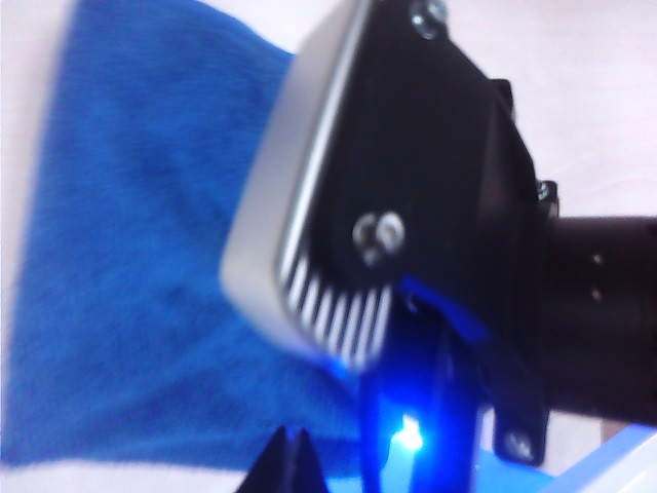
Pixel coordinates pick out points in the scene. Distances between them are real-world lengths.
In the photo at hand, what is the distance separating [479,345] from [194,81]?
0.137 meters

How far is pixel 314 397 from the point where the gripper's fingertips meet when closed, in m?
0.117

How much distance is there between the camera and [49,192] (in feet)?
0.510

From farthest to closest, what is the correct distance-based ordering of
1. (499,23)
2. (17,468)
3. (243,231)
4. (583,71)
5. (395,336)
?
(583,71)
(499,23)
(17,468)
(395,336)
(243,231)

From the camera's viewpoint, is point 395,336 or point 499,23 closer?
point 395,336

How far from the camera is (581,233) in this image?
0.413ft

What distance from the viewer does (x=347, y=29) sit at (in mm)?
80

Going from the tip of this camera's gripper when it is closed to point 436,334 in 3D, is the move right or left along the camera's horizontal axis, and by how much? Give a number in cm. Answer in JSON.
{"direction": "right", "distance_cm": 3.7}

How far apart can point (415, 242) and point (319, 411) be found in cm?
15.2

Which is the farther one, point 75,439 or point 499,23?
point 499,23

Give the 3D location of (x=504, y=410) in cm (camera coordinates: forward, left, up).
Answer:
(12.7, -4.5, -4.4)

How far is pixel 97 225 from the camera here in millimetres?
160

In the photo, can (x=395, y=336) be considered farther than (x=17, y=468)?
No

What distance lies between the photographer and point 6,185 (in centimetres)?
15.9

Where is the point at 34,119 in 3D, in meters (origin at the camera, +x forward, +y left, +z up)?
(0.162, 0.105, 0.044)

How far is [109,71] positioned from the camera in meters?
0.160

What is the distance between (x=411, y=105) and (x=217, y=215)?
0.114 m

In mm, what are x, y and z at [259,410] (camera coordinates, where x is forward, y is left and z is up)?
(194, 32, -68)

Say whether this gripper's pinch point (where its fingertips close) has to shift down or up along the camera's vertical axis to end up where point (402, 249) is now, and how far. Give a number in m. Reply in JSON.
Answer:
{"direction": "up", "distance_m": 0.038}

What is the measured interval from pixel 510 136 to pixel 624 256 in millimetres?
42

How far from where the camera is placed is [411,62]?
8.4 centimetres

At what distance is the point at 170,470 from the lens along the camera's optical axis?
186 mm

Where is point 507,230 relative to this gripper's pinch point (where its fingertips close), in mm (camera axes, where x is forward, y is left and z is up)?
(17, -50, 42)

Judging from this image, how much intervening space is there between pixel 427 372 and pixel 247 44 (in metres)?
0.143

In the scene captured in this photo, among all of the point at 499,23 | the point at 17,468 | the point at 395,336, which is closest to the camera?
the point at 395,336

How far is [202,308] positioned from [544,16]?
0.273m

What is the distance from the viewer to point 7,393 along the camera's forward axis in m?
0.151
